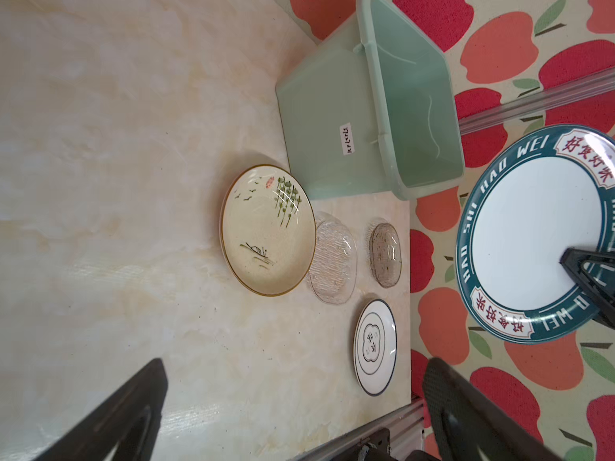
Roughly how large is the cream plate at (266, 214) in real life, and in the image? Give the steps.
True span ≈ 17.7 cm
Opposite edges: (267, 165), (267, 295)
Apparent span = 295 - 165 = 130 px
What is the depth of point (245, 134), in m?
0.41
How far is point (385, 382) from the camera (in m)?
0.59
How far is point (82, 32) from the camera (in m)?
0.27
